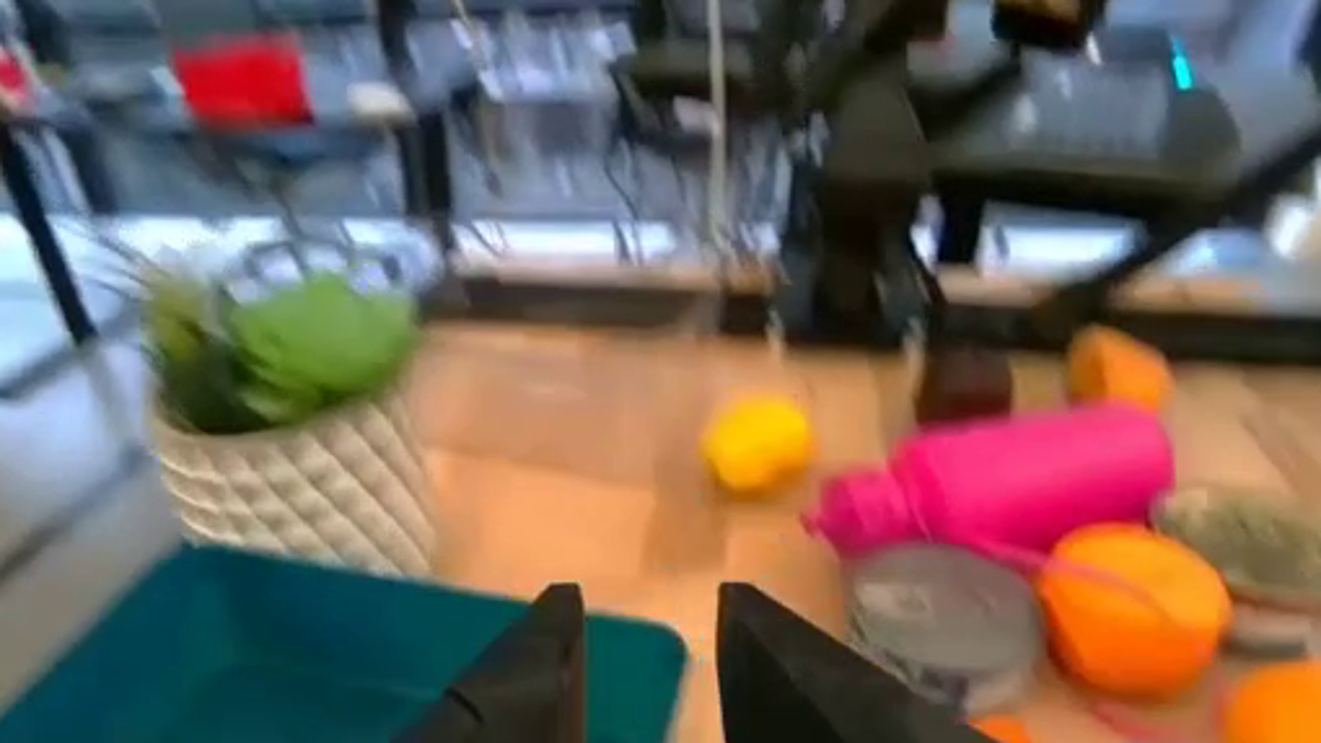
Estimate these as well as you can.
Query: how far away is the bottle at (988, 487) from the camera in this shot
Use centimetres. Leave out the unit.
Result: 42.4
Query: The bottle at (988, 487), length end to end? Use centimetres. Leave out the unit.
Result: 19.5
